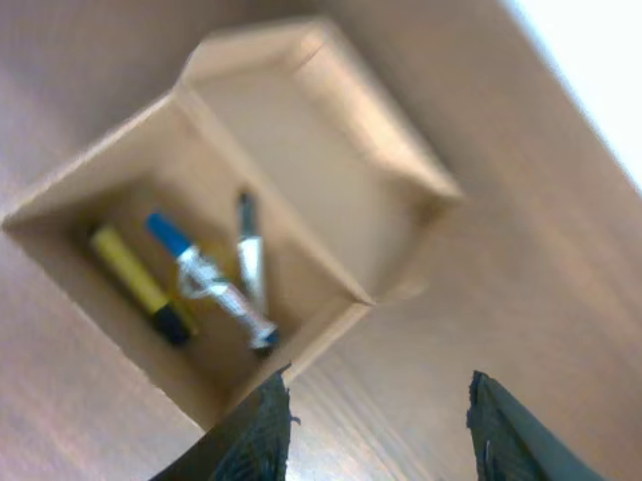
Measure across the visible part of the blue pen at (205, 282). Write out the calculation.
True span ≈ 15.1 cm
Opposite edges: (146, 223), (270, 347)
Span in pixels = √((270 - 146)² + (347 - 223)²) = 175 px
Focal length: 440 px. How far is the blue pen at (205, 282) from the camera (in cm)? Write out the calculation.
Distance = focal length · true span / span in pixels = 440 · 15.1 / 175 = 38.0 cm
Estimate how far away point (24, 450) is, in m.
0.34
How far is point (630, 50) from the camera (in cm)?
39.8
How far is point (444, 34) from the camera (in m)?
0.46
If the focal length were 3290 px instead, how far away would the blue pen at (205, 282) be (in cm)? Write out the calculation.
Distance = focal length · true span / span in pixels = 3290 · 15.1 / 175 = 283.9 cm
